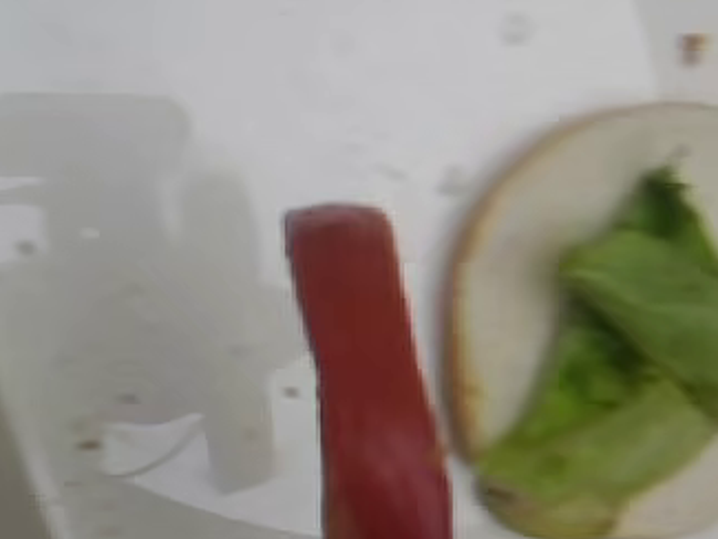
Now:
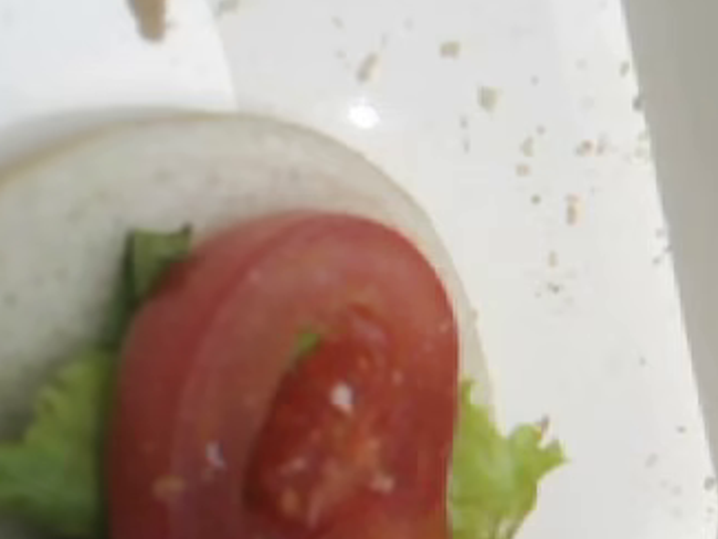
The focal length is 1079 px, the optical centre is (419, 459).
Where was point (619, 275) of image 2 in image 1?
out of view
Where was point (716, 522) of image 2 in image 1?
out of view
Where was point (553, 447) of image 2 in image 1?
out of view
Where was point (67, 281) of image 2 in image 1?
[611, 181]
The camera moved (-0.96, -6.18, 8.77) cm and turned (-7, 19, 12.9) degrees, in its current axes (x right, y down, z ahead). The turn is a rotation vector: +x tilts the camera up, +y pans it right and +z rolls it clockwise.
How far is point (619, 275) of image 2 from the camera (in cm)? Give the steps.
Same point in image 1: out of view, so can't triangulate
Depth: about 19.8 cm
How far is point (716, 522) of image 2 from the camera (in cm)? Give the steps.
Same point in image 1: out of view, so can't triangulate
Depth: about 24.2 cm
